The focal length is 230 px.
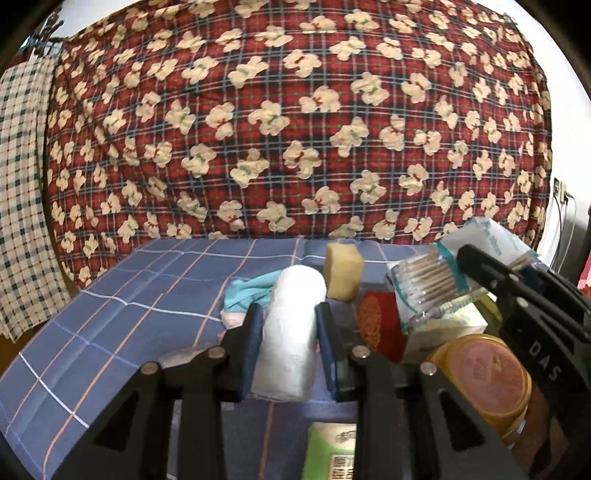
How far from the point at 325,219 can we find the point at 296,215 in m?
0.061

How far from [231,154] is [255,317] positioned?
0.384 metres

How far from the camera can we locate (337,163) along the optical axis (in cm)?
40.5

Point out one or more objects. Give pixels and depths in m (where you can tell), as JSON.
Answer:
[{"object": "yellow sponge block", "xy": [344, 274], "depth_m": 0.271}, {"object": "blue plaid cloth", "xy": [111, 314], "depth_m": 0.232}, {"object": "swab bag", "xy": [429, 284], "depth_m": 0.137}, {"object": "yellow-rimmed round lid", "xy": [483, 376]}, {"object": "red bear-print quilt", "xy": [295, 110], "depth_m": 0.358}, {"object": "white gauze roll", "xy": [288, 332], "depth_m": 0.103}]

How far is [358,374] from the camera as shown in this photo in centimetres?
6.9

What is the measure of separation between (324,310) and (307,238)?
383 mm

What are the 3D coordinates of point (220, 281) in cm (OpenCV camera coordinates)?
(-10.3, 4.4, 32.7)

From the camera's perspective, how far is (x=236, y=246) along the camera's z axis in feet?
1.497

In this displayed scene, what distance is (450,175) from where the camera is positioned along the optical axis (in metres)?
0.405

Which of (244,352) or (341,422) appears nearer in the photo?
(244,352)

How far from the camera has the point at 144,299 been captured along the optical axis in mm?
273

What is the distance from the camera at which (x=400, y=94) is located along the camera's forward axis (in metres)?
0.327

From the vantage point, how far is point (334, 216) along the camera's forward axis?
457 millimetres

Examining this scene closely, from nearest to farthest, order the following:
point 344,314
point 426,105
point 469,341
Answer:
point 469,341, point 344,314, point 426,105

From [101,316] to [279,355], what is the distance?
0.290m

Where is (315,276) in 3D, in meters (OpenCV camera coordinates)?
(0.016, 0.014, 0.134)

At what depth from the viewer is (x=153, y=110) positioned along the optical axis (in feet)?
1.162

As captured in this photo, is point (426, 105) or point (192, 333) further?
point (426, 105)
